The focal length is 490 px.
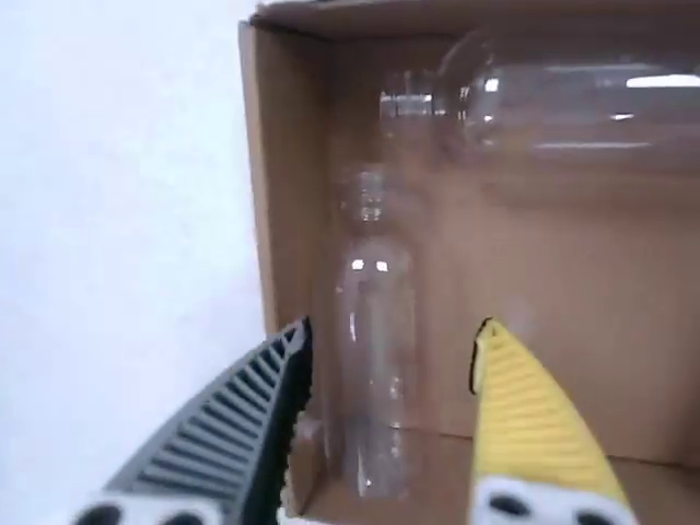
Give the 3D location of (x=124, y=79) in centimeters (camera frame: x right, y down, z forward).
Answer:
(-8.2, -6.8, 18.1)

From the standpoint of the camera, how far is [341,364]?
18.4 cm

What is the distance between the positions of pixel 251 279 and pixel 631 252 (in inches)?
5.28

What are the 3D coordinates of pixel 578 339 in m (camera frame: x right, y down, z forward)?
(0.080, 0.026, 0.173)

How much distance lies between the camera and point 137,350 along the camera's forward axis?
0.22 meters

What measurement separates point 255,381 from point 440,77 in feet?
0.36

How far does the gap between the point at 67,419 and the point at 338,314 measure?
0.513ft

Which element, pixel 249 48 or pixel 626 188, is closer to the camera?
pixel 249 48

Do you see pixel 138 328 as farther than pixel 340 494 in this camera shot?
Yes

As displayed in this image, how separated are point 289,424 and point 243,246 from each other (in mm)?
97

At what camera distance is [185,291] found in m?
0.20

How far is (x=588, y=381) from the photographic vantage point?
6.98 inches

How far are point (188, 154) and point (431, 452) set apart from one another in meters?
0.14

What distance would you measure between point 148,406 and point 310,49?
0.17m

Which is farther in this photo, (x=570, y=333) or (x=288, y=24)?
(x=570, y=333)

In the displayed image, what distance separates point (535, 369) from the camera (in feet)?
0.35

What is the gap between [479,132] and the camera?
0.16 metres

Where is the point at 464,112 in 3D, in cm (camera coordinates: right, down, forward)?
(3.6, -4.9, 15.8)

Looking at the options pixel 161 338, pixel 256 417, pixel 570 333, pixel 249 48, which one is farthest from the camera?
pixel 161 338

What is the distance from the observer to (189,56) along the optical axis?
0.17 meters

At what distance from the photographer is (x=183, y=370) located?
0.21 metres

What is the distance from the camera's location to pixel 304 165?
5.92 inches

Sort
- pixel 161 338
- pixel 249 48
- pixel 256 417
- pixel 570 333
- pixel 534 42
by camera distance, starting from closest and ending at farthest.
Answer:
pixel 256 417 < pixel 249 48 < pixel 534 42 < pixel 570 333 < pixel 161 338
